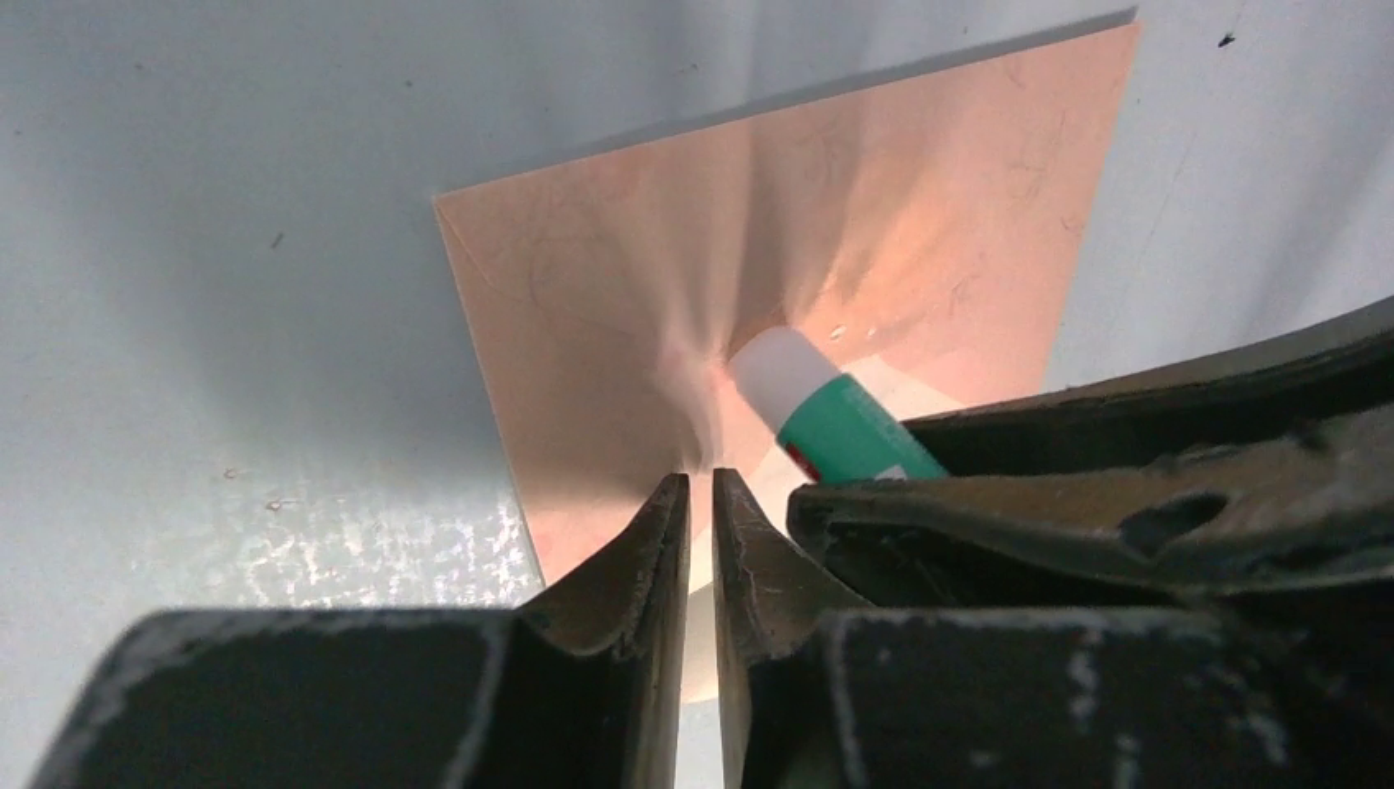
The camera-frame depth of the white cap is 14 cm.
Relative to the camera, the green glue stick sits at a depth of 13 cm.
